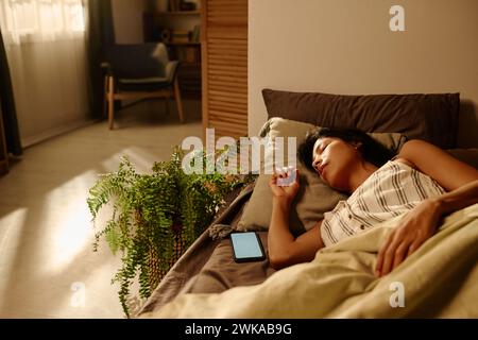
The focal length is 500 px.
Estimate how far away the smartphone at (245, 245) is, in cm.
143.0
